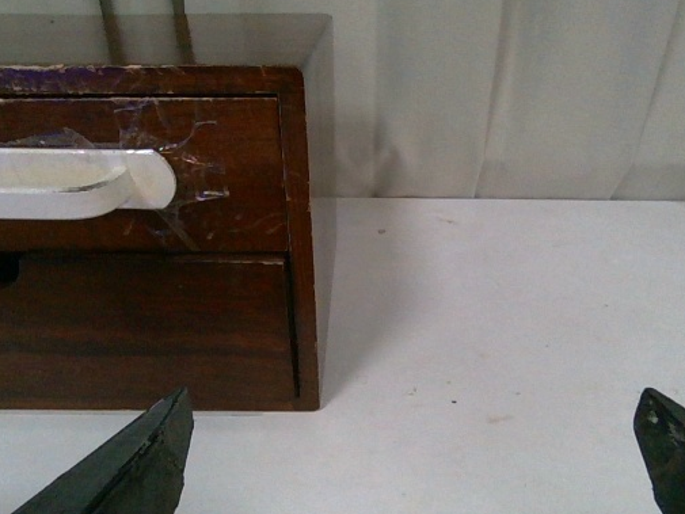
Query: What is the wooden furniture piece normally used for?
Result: storing small things
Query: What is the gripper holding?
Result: The gripper isn't holding anything.
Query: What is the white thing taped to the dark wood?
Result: a handle
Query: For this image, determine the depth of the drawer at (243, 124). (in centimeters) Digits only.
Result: 25.3
